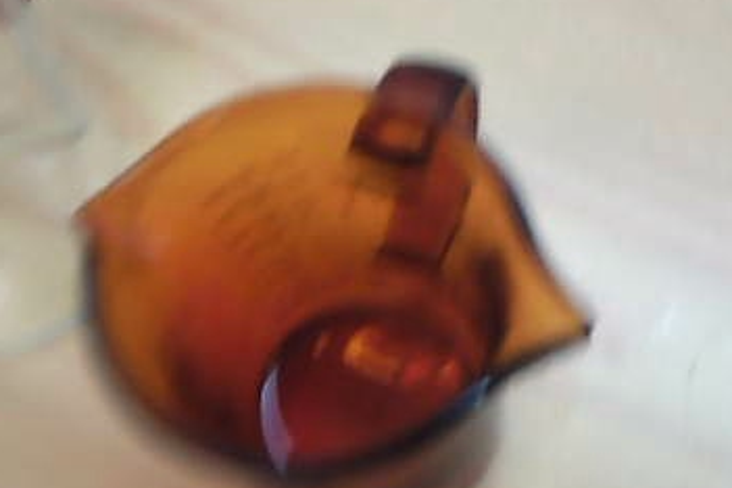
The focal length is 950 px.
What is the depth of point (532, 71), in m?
0.198
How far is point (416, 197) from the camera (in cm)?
13.2
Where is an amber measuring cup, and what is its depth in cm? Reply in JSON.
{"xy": [332, 228], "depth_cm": 14.3}
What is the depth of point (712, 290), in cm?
17.4
